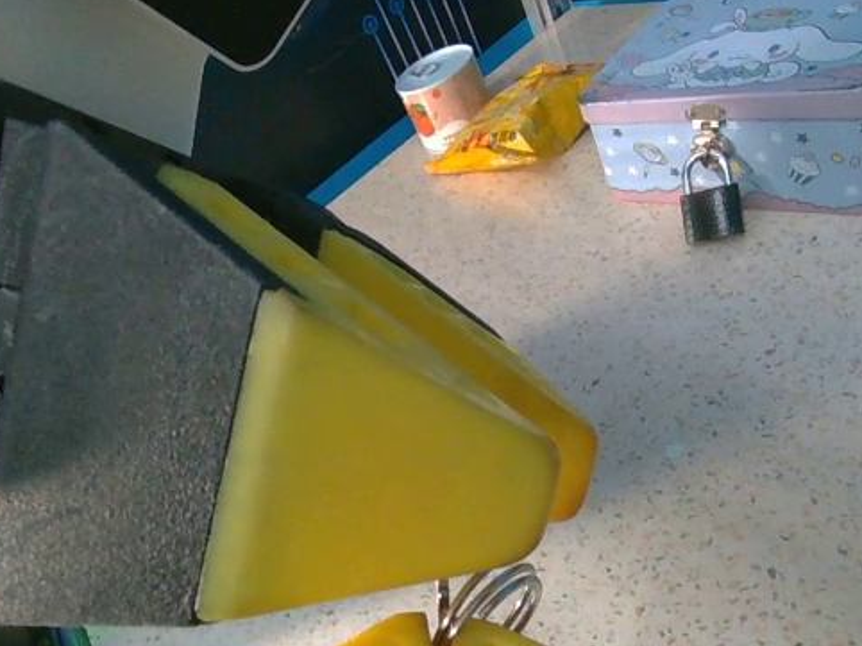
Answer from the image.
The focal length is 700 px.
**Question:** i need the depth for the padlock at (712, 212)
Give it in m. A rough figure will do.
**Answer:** 0.40 m

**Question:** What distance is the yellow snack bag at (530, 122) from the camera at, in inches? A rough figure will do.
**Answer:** 20 in

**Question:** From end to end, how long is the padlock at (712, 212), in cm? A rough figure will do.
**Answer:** 5 cm

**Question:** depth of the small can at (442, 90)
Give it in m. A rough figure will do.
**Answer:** 0.60 m

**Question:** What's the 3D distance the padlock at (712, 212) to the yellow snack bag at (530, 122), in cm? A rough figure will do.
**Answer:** 18 cm

